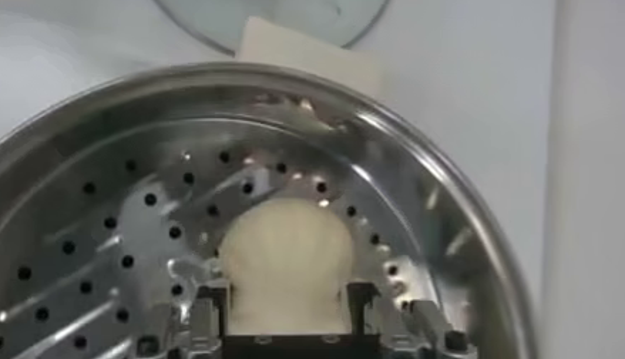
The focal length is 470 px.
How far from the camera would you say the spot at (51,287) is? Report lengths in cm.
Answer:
The depth is 23.2 centimeters.
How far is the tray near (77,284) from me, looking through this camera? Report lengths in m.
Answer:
0.236 meters, roughly.
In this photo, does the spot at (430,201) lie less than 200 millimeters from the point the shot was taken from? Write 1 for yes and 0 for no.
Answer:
0
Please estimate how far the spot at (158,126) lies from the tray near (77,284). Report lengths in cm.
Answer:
About 9.5 centimeters apart.
